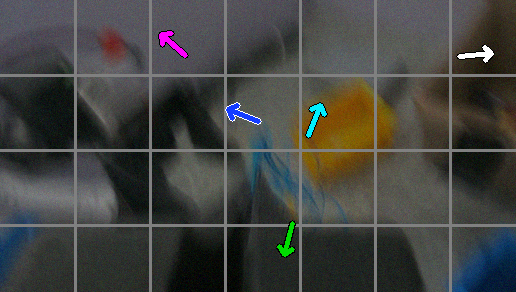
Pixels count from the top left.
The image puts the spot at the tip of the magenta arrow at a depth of 675 mm.
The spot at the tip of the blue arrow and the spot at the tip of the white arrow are 578 mm apart.
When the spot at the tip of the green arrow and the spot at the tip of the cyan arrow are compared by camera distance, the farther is the spot at the tip of the cyan arrow.
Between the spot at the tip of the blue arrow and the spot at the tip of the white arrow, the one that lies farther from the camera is the spot at the tip of the blue arrow.
